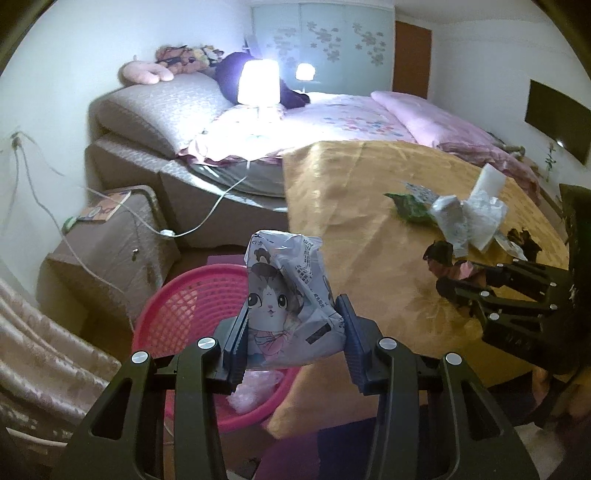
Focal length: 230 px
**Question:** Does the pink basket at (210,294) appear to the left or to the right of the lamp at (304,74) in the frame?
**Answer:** Left

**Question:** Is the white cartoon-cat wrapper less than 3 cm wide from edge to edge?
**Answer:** No

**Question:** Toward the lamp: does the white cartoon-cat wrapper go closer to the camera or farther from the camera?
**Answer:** Farther

